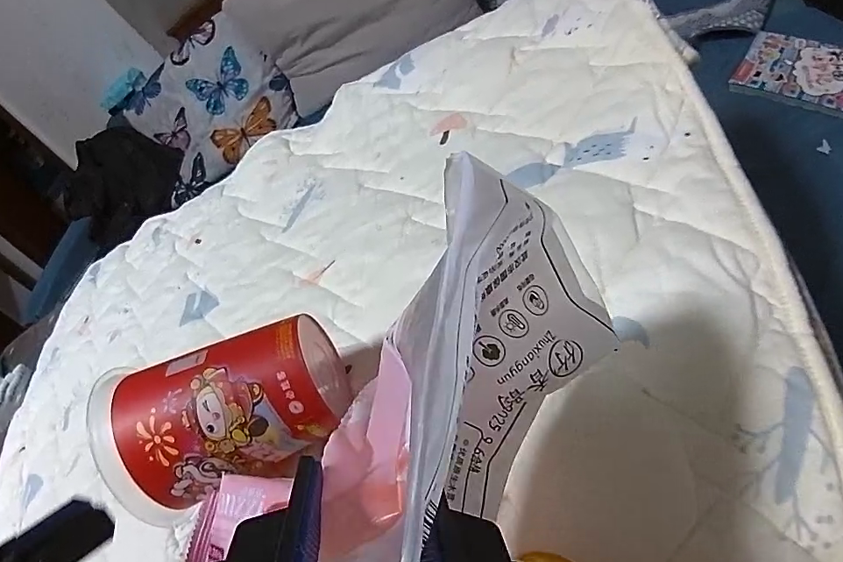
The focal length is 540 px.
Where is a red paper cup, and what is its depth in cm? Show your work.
Pixel: (222, 430)
Edge pixels: (199, 349), (238, 474)
Size in the image = √((238 − 199)² + (474 − 349)²) = 131 px
True size ≈ 6.1 cm
Depth = focal length × true size / size in the image = 540 × 6.1 / 131 = 25.1 cm
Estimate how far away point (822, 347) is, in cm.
14.4
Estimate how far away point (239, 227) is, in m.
0.467
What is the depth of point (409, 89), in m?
0.406
